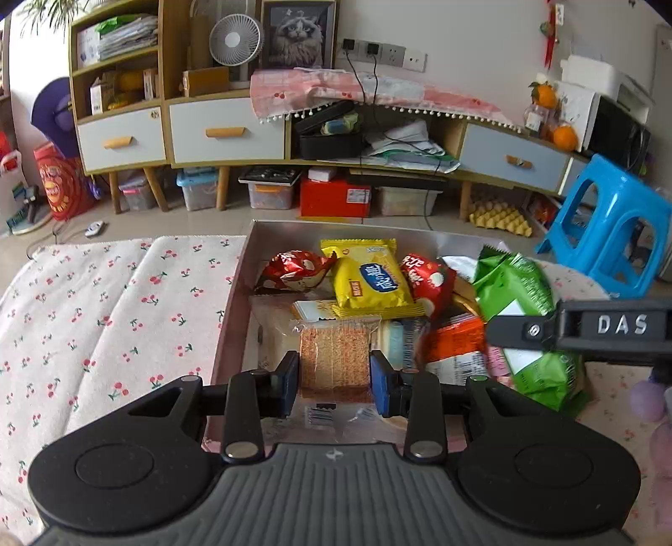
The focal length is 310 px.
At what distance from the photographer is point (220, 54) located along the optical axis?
0.75m

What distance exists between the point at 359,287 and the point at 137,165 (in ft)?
3.32

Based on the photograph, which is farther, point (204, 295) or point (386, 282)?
point (204, 295)

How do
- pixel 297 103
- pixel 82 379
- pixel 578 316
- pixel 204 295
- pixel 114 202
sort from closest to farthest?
1. pixel 578 316
2. pixel 82 379
3. pixel 204 295
4. pixel 297 103
5. pixel 114 202

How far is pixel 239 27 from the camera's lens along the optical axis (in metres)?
0.69

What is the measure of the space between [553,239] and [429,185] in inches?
18.95

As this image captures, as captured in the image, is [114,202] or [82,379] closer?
[82,379]

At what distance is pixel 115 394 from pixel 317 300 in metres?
0.17

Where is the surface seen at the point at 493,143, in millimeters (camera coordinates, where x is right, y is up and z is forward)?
(527, 467, 854)

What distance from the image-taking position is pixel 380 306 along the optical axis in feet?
0.68

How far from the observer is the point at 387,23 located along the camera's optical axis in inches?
31.97

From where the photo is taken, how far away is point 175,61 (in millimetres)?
699

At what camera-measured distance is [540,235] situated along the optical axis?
1.10 m

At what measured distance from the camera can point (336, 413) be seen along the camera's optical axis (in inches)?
6.69

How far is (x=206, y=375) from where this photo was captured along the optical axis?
0.20 metres

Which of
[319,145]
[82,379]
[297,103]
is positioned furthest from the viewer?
[319,145]

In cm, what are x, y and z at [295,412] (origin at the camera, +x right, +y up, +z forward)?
(-2.1, -7.1, 16.6)

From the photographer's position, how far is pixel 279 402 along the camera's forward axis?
100 mm

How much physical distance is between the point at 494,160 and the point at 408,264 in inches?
35.57

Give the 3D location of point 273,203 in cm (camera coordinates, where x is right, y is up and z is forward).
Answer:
(-20.2, 27.9, 102.4)

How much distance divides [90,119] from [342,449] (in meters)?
1.20
